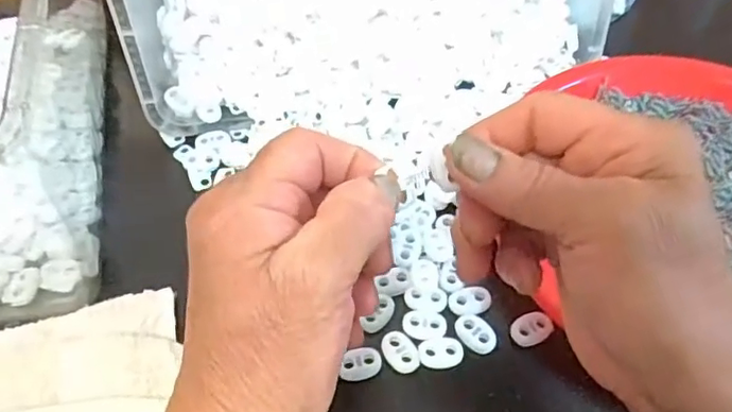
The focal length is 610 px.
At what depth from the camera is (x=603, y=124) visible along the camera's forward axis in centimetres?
21.3

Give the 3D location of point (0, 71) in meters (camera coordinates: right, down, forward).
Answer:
(-0.252, -0.093, 0.423)

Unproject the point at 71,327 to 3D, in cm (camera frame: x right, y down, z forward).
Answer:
(-14.9, 6.2, 31.1)

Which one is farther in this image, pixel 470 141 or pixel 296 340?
pixel 470 141

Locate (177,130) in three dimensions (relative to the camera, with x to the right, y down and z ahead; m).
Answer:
(-0.122, -0.049, 0.399)

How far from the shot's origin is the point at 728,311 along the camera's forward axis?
0.638ft

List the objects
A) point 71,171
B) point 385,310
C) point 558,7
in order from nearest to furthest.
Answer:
point 385,310
point 71,171
point 558,7

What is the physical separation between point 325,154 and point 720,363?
14.7 centimetres

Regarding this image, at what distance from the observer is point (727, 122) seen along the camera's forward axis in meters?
0.394

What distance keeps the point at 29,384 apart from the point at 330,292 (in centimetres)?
18.7

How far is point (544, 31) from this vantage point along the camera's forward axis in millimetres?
416

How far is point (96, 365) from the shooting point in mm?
296

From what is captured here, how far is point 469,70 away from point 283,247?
254 mm

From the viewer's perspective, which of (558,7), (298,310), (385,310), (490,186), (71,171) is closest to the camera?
(298,310)

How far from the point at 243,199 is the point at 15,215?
0.230 metres

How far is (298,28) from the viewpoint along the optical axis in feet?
1.302

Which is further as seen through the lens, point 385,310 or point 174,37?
point 174,37

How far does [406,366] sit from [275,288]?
0.139 m

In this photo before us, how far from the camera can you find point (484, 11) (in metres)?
0.413

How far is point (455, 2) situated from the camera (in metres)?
0.408

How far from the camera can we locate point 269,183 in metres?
0.205

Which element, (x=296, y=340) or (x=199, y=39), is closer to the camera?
(x=296, y=340)

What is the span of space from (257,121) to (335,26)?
8.0 centimetres
